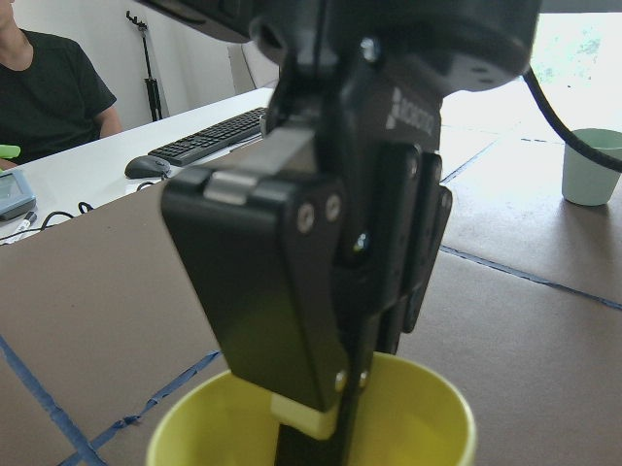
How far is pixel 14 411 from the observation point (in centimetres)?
37.7

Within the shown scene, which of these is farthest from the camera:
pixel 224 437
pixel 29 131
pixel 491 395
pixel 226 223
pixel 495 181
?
pixel 29 131

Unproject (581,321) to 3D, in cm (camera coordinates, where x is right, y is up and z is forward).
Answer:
(24.4, -7.8, 40.8)

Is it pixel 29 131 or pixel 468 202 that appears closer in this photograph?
pixel 468 202

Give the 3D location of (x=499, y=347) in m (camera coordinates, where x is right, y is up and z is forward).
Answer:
(0.162, -0.096, 0.390)

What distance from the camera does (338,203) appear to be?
105 millimetres

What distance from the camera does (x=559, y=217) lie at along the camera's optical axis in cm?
56.5

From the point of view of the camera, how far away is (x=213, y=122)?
1321mm

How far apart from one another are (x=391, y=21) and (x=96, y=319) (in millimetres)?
460

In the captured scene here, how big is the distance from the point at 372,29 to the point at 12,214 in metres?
1.000

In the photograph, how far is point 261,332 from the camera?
0.378 feet

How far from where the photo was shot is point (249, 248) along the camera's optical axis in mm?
97

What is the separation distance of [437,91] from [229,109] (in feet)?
4.506

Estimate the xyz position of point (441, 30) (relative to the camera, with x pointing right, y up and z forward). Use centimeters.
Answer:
(3.0, 4.8, 10.5)

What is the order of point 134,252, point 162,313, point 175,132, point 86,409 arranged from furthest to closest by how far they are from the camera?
1. point 175,132
2. point 134,252
3. point 162,313
4. point 86,409

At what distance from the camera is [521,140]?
0.802 m

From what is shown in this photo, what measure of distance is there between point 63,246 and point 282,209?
618 millimetres

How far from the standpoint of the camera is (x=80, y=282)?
53.5 centimetres

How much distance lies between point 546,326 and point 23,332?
1.677ft

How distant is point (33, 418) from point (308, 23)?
398 millimetres

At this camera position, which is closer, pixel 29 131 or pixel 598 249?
pixel 598 249

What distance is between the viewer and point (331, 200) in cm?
10.3

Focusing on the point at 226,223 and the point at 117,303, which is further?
the point at 117,303
